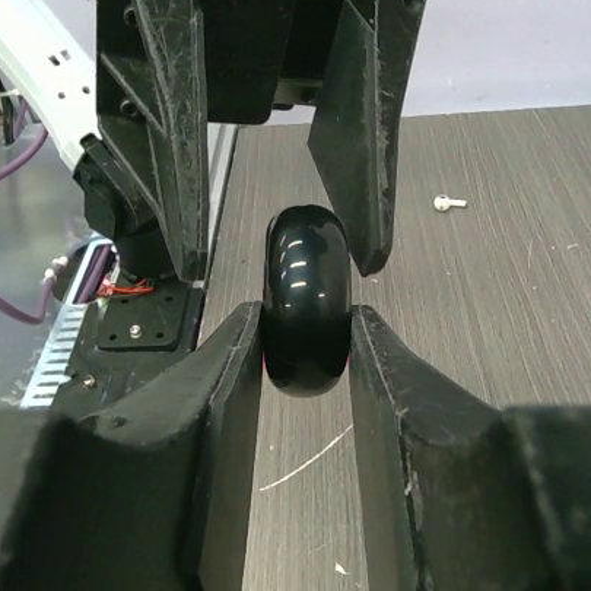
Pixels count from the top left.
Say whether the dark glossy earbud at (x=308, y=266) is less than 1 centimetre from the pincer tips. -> No.
